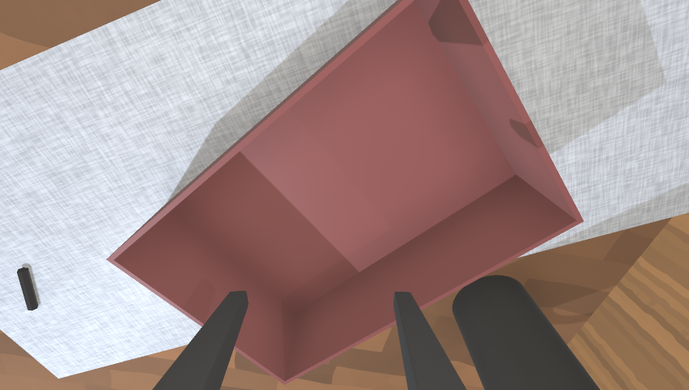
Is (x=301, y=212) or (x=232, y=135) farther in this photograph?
(x=301, y=212)

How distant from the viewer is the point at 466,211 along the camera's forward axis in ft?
0.795

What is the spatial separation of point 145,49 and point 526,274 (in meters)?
0.345

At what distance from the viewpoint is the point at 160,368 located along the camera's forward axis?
33.5 centimetres

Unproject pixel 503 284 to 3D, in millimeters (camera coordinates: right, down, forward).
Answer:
(139, 78, 273)

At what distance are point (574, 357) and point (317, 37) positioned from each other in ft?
0.908

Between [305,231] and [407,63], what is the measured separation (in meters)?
0.146

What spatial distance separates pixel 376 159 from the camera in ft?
0.754

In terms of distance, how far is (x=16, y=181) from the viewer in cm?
23.7

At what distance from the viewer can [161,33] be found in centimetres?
19.5

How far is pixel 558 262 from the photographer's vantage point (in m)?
0.278

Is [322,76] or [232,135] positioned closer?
[322,76]

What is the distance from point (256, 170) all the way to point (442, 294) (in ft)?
0.510

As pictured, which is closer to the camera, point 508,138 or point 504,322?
point 508,138

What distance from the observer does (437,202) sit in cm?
24.6

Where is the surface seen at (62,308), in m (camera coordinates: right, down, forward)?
(-0.266, 0.107, 0.295)

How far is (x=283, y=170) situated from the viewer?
0.763ft

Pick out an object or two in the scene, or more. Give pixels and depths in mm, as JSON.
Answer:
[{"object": "bin", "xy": [360, 194], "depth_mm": 242}, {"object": "mug", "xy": [514, 340], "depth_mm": 227}]
